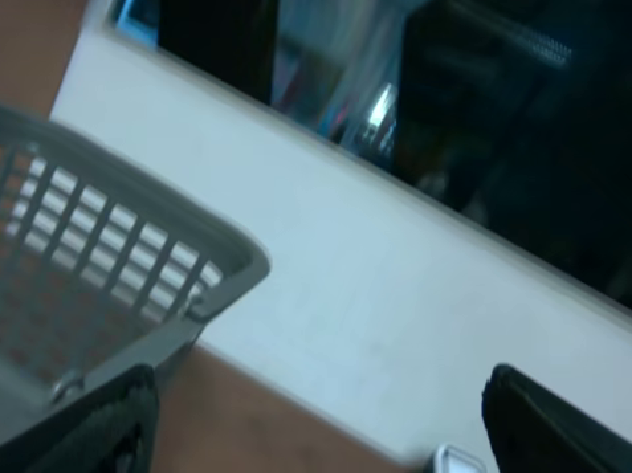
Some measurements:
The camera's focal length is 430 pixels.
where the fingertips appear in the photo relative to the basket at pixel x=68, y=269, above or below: Below.
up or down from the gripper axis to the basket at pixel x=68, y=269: Down.
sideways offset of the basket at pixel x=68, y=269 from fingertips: Left 25 cm.
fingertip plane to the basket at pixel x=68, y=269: 29 cm.
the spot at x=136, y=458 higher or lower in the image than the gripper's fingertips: Lower.
